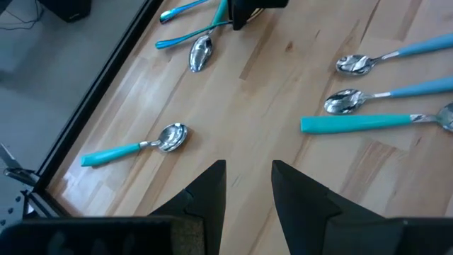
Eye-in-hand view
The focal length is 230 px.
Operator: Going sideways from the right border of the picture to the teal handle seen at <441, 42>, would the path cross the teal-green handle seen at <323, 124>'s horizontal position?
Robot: no
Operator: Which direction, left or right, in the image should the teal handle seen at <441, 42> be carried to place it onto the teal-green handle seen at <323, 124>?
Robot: left
